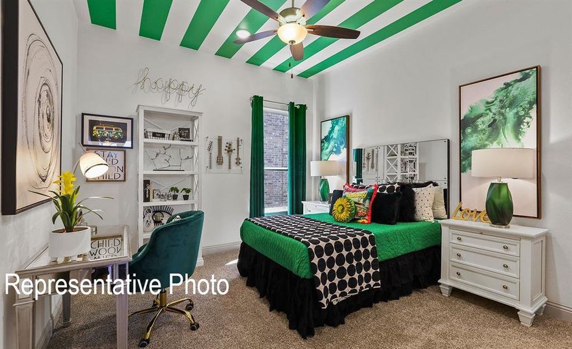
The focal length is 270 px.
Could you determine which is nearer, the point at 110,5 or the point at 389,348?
the point at 389,348

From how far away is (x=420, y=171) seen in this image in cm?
342

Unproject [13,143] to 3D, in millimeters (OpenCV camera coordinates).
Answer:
(-1335, -149, 1316)

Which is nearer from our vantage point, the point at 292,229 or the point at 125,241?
the point at 125,241

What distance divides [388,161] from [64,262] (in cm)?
357

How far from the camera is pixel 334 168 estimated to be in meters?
4.50

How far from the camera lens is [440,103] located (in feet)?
10.7

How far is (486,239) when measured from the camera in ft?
7.92

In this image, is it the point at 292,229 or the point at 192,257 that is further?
the point at 292,229

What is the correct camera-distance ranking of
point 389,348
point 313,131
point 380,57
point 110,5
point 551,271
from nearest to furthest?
1. point 389,348
2. point 551,271
3. point 110,5
4. point 380,57
5. point 313,131

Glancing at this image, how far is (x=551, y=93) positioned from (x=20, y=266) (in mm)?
4117

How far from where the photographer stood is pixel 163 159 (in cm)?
379

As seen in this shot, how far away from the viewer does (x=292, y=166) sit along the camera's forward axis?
4.82 metres

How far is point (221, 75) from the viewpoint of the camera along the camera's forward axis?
4250 mm

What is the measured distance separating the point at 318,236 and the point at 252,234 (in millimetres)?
863

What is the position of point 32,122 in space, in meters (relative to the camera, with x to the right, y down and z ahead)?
(-1.48, -0.30, 1.57)

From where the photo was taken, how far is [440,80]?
325cm

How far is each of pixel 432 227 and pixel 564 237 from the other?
1015mm

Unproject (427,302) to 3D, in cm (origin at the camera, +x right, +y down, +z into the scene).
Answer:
(135, 122, 255)

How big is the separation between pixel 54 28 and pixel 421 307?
12.9 ft

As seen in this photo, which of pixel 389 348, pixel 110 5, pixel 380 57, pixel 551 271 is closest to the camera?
pixel 389 348

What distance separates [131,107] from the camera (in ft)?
11.7

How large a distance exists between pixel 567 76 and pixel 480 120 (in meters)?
0.70
